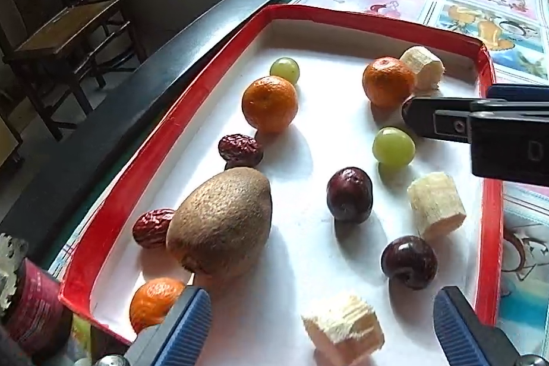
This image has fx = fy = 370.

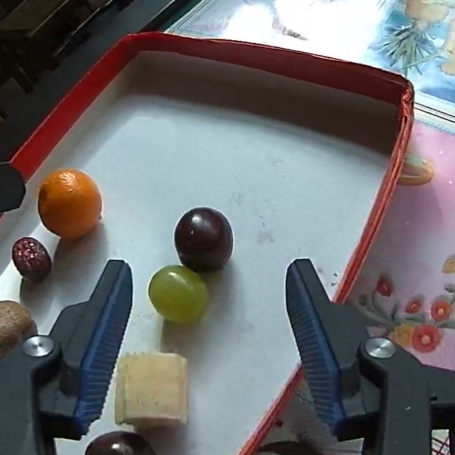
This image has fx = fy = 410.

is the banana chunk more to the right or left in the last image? left
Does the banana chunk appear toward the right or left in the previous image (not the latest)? right
